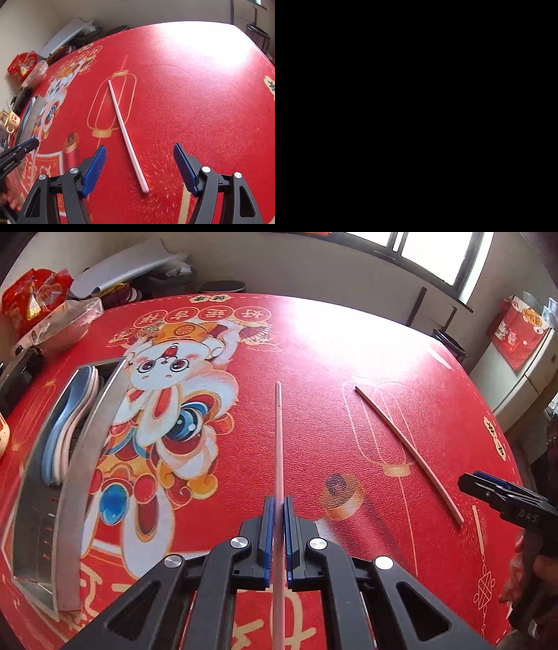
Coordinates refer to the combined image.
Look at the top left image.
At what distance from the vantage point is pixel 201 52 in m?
0.219

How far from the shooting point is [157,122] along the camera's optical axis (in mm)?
165

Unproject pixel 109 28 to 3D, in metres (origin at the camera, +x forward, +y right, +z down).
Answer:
(1.001, -0.291, -0.885)

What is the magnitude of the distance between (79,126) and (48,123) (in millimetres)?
145

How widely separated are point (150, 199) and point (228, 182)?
9.5 cm

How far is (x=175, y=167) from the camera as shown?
125 millimetres

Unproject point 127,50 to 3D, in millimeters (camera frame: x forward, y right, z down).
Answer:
(309, -30, -177)

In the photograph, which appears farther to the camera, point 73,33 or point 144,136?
point 73,33

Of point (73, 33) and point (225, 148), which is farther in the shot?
point (73, 33)

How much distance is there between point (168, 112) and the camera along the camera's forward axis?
16.9 centimetres

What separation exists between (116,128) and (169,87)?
110 mm

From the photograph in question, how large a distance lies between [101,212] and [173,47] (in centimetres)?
35.7

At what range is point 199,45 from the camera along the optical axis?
23.4cm

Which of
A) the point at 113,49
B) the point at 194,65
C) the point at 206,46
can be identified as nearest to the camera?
the point at 194,65

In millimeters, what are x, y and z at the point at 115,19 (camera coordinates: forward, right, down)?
(913, -223, -932)

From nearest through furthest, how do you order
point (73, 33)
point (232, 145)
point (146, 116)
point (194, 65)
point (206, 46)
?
point (232, 145), point (146, 116), point (194, 65), point (206, 46), point (73, 33)

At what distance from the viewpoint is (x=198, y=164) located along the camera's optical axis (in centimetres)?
7.4

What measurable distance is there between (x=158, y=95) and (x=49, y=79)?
22.92 inches

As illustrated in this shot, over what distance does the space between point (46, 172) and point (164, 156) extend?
254 mm

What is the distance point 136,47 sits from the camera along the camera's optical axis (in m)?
0.306

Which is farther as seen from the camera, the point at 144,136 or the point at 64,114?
the point at 64,114

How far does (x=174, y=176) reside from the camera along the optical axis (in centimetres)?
12.0

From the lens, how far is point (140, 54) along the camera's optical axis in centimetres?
27.6
